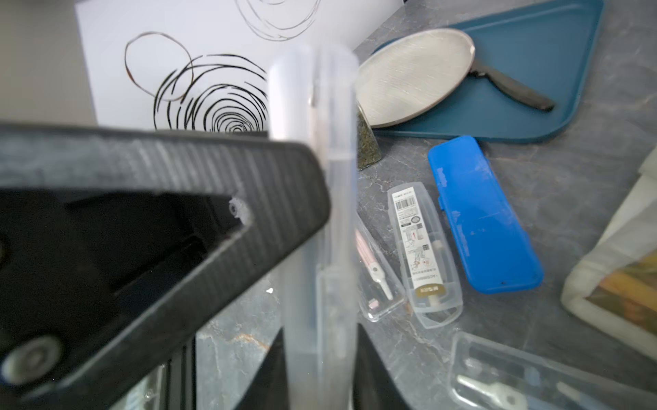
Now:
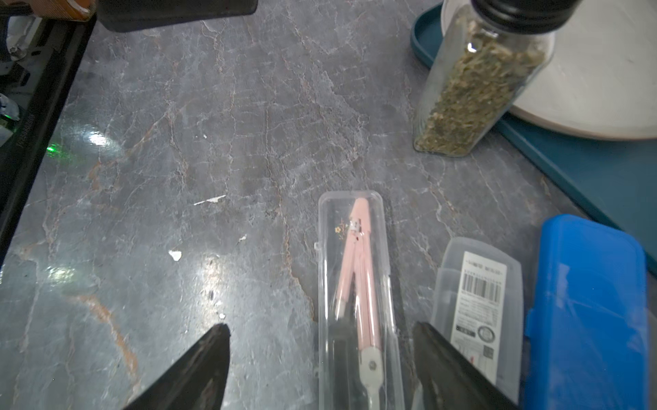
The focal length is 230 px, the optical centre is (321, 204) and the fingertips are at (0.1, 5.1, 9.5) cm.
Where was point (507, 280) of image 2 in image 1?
[415, 192]
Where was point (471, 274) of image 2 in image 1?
[398, 201]
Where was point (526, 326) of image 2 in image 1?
[438, 205]
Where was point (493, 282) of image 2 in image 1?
[409, 197]
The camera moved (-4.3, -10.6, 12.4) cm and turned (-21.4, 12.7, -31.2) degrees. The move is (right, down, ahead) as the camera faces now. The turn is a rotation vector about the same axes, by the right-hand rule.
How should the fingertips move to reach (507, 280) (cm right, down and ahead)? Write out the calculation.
Match in image 1: (415, 192)
Lens distortion: small
With the camera's turn undone = (415, 192) rotated by (21.4, -12.7, 31.2) degrees = (380, 146)
Disparity in y = 146 - 280 = -134 px
Pixels from centre = 146 - 204 = -58 px
Depth = (focal length * move down - pixels from centre * move ahead) / disparity = (230 * (-10.6) - (-58) * 12.4) / (-134) = (-2438 - (-719.2)) / (-134) = -1718.8 / (-134) = 12.8 cm
Right of the camera ≈ 10.4 cm
Down from the camera ≈ 4.0 cm
From the fingertips = (right, down, depth) - fingertips = (10.4, 4.0, 12.8) - (0.1, 5.1, 9.5) = (10.3, -1.1, 3.3) cm
Between the fingers? no
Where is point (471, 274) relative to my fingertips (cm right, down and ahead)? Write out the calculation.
Match in image 1: (398, 201)
Lens distortion: small
With the camera's turn undone = (398, 201) rotated by (21.4, -12.7, 31.2) degrees = (362, 145)
Disparity in y = 145 - 274 = -129 px
Pixels from centre = 145 - 204 = -59 px
Depth = (focal length * move down - pixels from centre * move ahead) / disparity = (230 * (-10.6) - (-59) * 12.4) / (-129) = (-2438 - (-731.6)) / (-129) = -1706.4 / (-129) = 13.2 cm
Right of the camera ≈ 8.6 cm
Down from the camera ≈ 3.8 cm
From the fingertips = (right, down, depth) - fingertips = (8.6, 3.8, 13.2) - (0.1, 5.1, 9.5) = (8.5, -1.3, 3.7) cm
Between the fingers? no
